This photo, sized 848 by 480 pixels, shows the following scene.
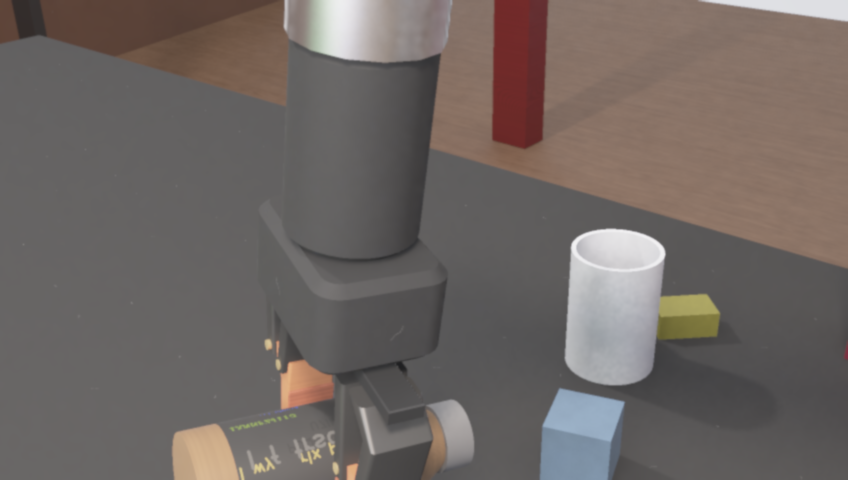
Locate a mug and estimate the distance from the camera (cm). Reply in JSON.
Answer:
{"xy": [613, 306], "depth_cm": 66.0}

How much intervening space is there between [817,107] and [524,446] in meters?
3.432

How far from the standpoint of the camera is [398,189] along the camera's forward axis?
12.44 inches

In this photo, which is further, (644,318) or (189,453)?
(644,318)

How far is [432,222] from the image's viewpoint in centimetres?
93.7

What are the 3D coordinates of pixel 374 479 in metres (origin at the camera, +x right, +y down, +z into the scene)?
(-0.017, 0.084, 0.333)

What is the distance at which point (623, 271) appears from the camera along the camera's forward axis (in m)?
0.646

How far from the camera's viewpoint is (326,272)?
1.047 feet

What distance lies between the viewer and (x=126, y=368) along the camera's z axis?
718 millimetres

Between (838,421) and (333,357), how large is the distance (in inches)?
17.98

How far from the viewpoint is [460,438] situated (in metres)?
0.411

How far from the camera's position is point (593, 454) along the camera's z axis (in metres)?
0.575

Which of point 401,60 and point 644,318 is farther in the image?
point 644,318

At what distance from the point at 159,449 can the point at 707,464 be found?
1.174 ft

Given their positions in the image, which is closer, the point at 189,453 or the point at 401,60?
the point at 401,60

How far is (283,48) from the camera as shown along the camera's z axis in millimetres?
4576

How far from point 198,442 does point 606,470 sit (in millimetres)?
295

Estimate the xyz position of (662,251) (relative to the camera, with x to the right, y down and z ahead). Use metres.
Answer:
(0.168, 0.008, 0.672)
